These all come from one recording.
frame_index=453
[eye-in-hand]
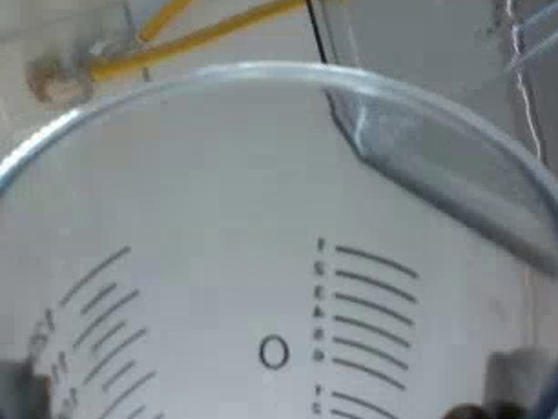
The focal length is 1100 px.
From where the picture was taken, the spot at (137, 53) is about 81.2 centimetres away.
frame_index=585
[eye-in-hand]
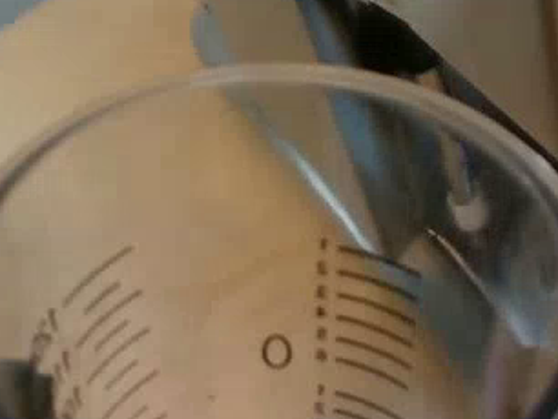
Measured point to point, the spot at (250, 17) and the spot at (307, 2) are 7.2 centimetres apart.
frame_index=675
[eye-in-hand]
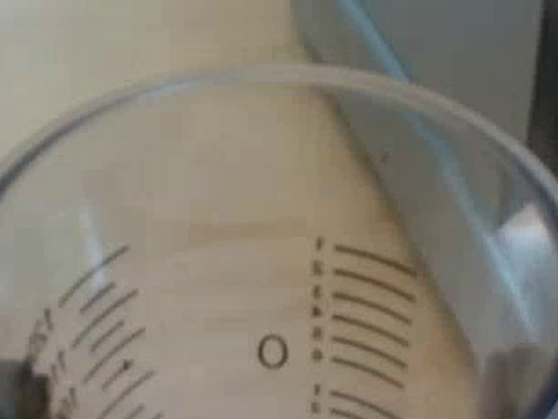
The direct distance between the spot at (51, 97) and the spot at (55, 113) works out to 1.0 centimetres.
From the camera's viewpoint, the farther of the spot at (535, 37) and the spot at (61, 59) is the spot at (61, 59).
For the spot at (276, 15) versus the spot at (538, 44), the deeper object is the spot at (276, 15).
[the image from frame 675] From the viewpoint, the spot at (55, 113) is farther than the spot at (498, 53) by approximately 13.0 centimetres.
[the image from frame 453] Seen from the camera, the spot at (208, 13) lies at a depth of 82.2 centimetres.
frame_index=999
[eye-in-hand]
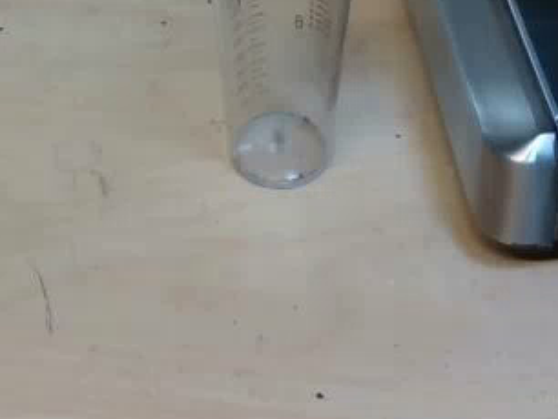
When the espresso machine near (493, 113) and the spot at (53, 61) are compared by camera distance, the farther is the spot at (53, 61).
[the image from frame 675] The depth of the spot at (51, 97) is 36.7 centimetres.
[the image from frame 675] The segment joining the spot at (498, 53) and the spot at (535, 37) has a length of 1.7 centimetres.
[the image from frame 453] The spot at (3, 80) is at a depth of 81.8 centimetres.
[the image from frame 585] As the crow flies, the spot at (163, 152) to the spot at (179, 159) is 0.2 centimetres.
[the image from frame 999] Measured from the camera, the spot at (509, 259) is 41.1 centimetres away.
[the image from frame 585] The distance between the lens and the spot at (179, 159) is 8.8 centimetres.
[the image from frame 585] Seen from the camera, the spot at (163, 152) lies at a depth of 8.7 centimetres.
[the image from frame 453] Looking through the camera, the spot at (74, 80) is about 80.3 centimetres away.
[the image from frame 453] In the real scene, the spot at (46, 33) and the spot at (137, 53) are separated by 7.1 centimetres, point to point.
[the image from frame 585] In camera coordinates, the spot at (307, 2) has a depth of 31.4 centimetres.
